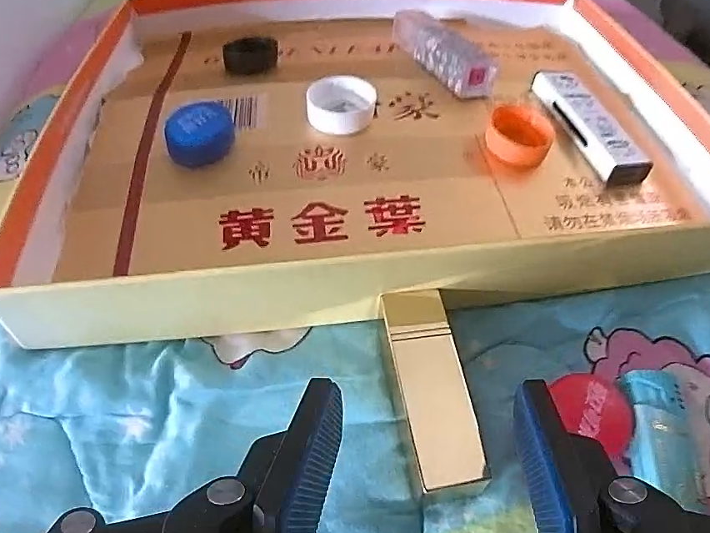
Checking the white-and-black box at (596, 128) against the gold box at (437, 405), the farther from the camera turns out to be the white-and-black box.
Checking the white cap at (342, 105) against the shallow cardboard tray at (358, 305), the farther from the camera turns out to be the white cap.
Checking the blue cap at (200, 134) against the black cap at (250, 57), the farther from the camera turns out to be the black cap.
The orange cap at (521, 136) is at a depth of 22.9 cm.
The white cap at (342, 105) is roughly 3.0 cm across.
